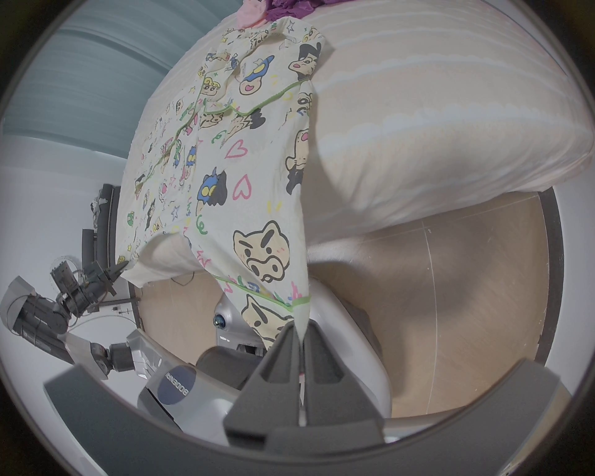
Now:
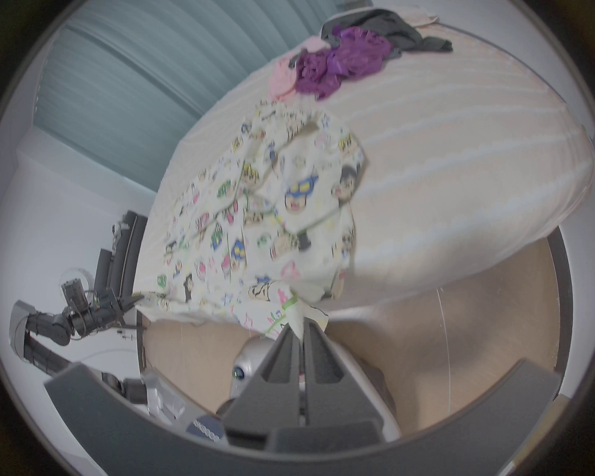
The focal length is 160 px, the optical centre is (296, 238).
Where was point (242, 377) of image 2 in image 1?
[223, 326]
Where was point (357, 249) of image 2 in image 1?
[323, 136]
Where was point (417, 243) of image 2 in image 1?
[399, 127]
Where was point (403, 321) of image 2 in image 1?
[388, 262]
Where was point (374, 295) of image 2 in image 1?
[351, 201]
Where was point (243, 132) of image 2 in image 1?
[208, 59]
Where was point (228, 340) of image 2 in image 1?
[215, 293]
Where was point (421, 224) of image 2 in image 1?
[403, 107]
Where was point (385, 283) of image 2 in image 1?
[362, 180]
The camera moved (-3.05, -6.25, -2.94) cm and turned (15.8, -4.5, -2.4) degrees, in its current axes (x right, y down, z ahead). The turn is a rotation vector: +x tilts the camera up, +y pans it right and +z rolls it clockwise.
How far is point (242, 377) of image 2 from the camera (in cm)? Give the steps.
Same point in image 1: (223, 326)
Lens distortion: too large to triangulate
Depth by eye ~ 35.3 cm
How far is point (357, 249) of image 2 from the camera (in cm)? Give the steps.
Same point in image 1: (323, 136)
Lens distortion: too large to triangulate
Depth by eye ~ 17.2 cm
